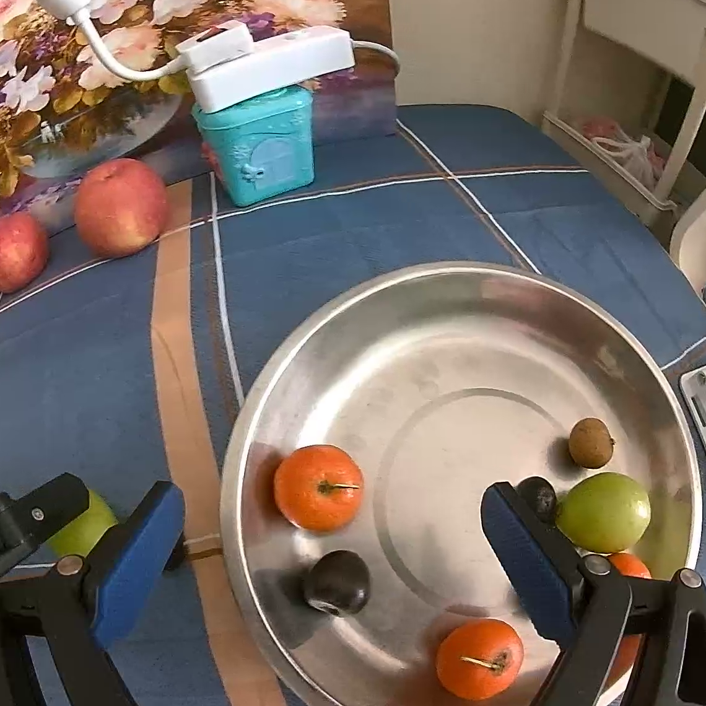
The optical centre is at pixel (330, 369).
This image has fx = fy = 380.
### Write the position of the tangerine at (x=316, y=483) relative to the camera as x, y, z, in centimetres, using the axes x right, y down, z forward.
-0.5, 4.1, 14.4

